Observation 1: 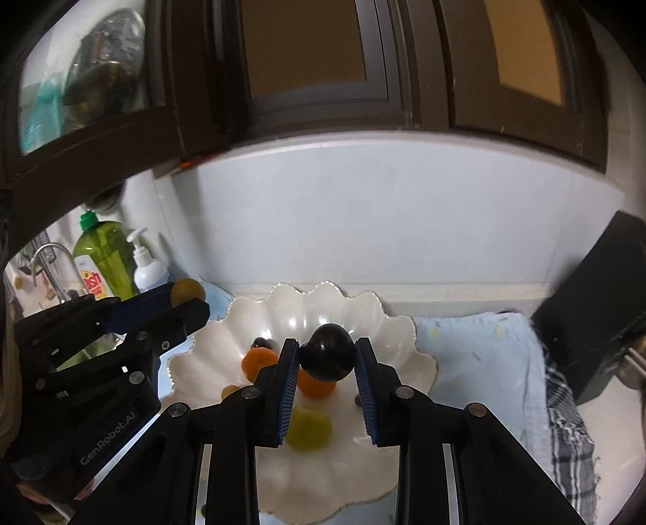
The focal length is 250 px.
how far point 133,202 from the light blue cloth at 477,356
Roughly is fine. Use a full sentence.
As the crow flies, point 133,202 to the light blue cloth at 477,356 is 22 inches.

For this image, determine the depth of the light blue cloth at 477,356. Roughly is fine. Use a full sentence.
Relative to the camera, the light blue cloth at 477,356 sits at a depth of 10 inches.

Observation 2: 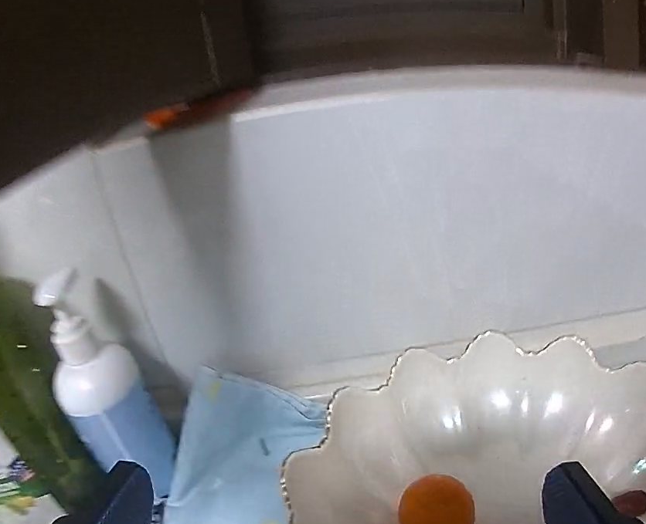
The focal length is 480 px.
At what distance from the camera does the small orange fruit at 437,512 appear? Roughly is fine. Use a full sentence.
In camera coordinates, the small orange fruit at 437,512 has a depth of 9 inches.

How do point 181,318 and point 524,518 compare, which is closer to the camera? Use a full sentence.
Of point 181,318 and point 524,518, the camera is closer to point 524,518.

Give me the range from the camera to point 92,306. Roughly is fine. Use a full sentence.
Relative to the camera, point 92,306 sits at a depth of 12 inches.

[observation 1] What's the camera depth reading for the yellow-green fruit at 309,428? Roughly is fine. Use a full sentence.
The yellow-green fruit at 309,428 is at a depth of 8 inches.

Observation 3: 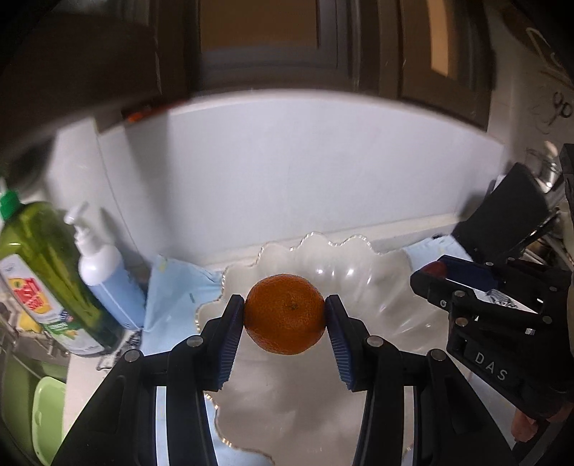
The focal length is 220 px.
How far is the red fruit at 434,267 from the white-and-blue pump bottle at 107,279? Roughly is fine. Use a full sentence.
A string stretched from the red fruit at 434,267 to the white-and-blue pump bottle at 107,279 would measure 12 inches.

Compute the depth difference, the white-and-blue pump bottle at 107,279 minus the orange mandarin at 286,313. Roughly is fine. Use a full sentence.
Depth-wise, the white-and-blue pump bottle at 107,279 exceeds the orange mandarin at 286,313 by 3 inches.

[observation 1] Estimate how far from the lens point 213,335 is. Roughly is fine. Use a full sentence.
Relative to the camera, point 213,335 sits at a depth of 12 inches.

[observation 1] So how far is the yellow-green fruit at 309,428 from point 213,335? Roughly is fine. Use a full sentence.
Going straight from the yellow-green fruit at 309,428 to point 213,335 covers 7 inches.

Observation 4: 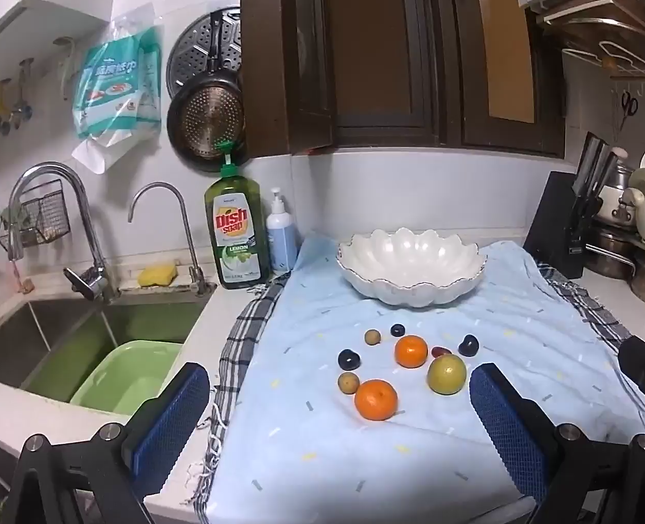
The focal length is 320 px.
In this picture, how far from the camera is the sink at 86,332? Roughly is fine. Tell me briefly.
The sink at 86,332 sits 24 inches from the camera.

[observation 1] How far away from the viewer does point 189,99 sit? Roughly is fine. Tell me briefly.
The camera is separated from point 189,99 by 9 inches.

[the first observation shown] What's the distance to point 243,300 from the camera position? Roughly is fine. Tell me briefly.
The distance from the camera to point 243,300 is 13 inches.

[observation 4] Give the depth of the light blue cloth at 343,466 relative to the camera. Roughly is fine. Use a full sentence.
The range from the camera to the light blue cloth at 343,466 is 10 inches.

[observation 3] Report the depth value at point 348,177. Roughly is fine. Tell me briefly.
The z-distance from the camera to point 348,177 is 11 inches.

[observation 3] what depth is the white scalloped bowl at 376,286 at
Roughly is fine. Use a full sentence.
The white scalloped bowl at 376,286 sits 11 inches from the camera.

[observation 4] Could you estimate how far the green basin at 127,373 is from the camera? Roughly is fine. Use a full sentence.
The distance between the camera and the green basin at 127,373 comes out to 26 inches.

